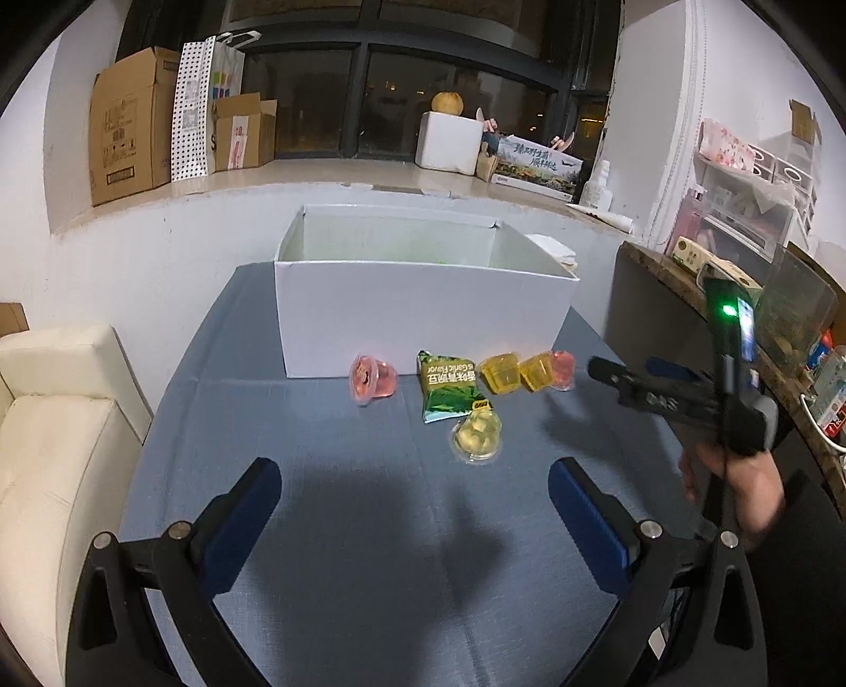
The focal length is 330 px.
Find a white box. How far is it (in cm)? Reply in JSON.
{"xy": [418, 323], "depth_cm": 28.6}
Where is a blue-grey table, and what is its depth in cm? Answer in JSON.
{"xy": [339, 529], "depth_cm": 19.7}
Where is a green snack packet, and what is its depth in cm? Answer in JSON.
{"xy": [450, 389], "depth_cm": 29.4}
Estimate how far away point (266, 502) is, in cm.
9.1
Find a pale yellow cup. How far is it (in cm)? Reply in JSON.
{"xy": [476, 436], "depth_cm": 26.1}
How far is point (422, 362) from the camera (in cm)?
30.5
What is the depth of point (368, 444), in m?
0.257
